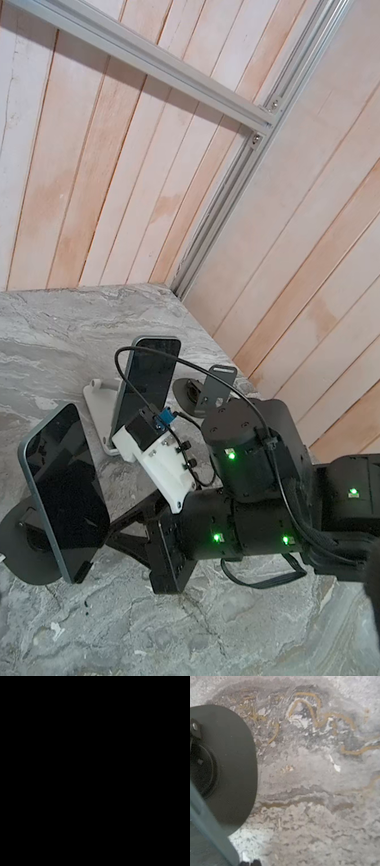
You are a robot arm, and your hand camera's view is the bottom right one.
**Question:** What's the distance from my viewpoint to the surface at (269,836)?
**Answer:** about 113 millimetres

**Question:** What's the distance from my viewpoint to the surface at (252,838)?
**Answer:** about 114 millimetres

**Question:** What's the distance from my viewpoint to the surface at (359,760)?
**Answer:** about 113 millimetres

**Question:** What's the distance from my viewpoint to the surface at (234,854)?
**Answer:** about 76 millimetres

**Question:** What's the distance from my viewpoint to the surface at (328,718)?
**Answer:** about 116 millimetres

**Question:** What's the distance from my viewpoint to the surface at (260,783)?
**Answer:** about 116 millimetres

